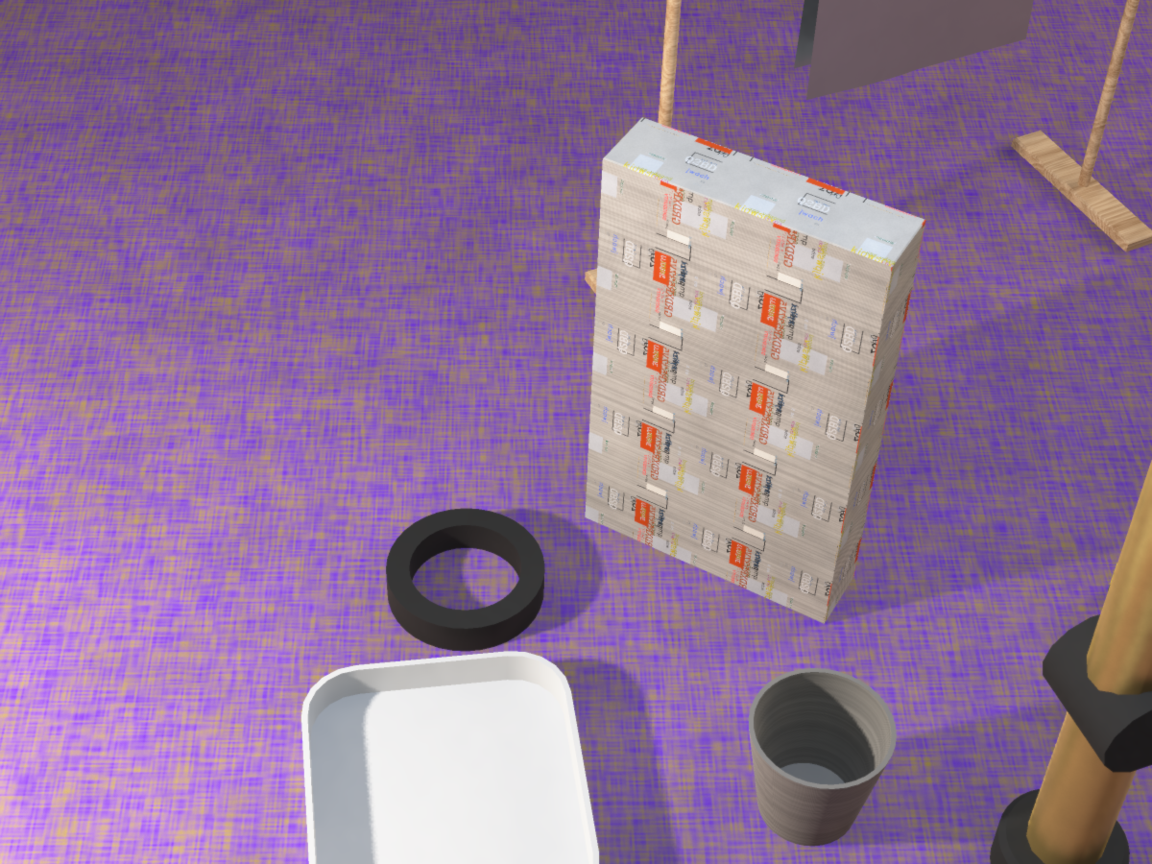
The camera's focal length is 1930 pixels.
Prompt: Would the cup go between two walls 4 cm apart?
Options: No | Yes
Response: No

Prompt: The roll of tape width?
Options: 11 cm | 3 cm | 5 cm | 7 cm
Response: 11 cm

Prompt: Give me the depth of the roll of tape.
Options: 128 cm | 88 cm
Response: 128 cm

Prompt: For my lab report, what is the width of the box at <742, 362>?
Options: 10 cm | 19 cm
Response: 19 cm

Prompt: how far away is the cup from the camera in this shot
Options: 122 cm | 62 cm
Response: 122 cm

